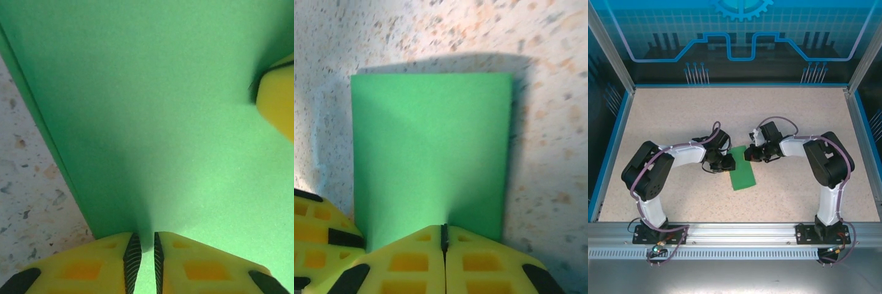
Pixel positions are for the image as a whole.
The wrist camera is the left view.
What's the fingertip-to-target distance if the target is the paper at x=166, y=114? Roughly is fine. The paper at x=166, y=114 sits 5 cm from the gripper's fingertips.
